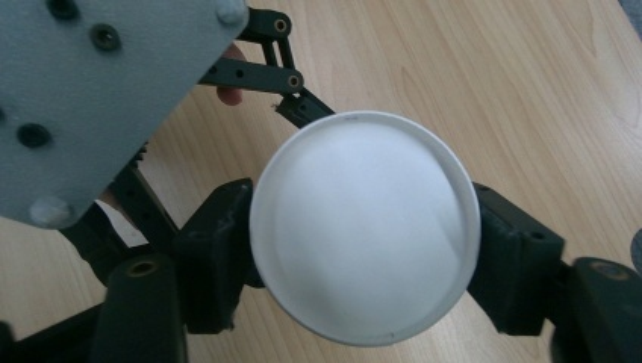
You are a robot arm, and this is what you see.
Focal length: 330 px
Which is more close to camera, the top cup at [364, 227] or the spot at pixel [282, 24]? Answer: The top cup at [364, 227]
